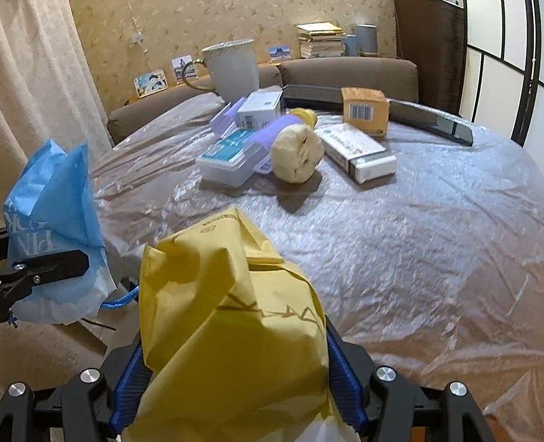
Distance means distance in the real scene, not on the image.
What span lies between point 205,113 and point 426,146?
1.167 ft

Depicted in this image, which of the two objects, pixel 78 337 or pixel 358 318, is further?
pixel 78 337

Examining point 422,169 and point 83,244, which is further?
point 422,169

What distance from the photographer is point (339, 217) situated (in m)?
0.22

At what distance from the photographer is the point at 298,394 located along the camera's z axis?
0.08 m

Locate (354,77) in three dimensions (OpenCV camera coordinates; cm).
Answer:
(50.1, -84.7, 137.4)

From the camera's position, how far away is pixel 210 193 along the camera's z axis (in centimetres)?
26.0

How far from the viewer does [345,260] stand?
0.19 metres

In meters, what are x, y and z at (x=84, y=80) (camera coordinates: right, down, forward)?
(-0.853, -0.720, 0.939)

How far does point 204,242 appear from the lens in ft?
0.27

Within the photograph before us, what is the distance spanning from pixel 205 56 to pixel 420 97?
1754 millimetres

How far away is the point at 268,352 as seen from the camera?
72 mm

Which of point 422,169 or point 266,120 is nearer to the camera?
point 422,169

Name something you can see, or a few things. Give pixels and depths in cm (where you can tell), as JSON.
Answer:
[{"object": "plastic-covered tabletop", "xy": [427, 242], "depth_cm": 18.8}, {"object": "large white mug", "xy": [232, 68], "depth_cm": 39.5}, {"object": "dark cabinet", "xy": [430, 44]}, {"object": "brown sofa", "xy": [348, 76], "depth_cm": 136.5}]

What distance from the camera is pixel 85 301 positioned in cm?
14.4

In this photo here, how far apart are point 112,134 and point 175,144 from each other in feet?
3.97

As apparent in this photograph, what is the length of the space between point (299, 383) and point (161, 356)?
0.04m

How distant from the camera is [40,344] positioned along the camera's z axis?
1.188 feet
